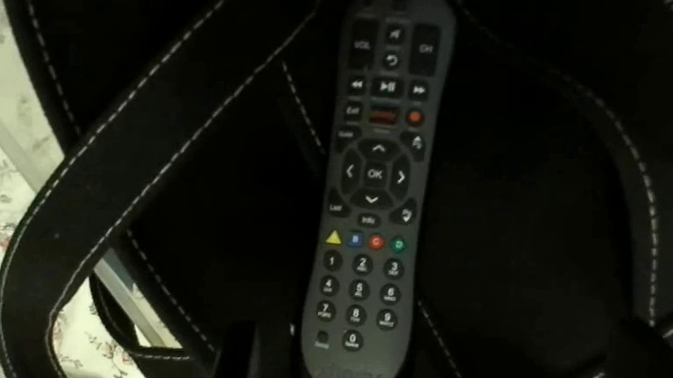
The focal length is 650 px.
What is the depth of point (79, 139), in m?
0.232
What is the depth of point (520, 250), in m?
0.281
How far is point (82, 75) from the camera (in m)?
0.233
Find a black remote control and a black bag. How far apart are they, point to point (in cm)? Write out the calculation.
Black remote control: pixel (376, 189), depth ≈ 27.1 cm
Black bag: pixel (530, 215), depth ≈ 28.1 cm
Difference across the image ≈ 6.8 cm
Depth difference = 28.1 - 27.1 = 1.0 cm
Distance = √(difference across the image² + depth difference²) = √(6.8² + 1.0²) = 6.9 cm
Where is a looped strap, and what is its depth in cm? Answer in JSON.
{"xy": [96, 193], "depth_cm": 24.3}
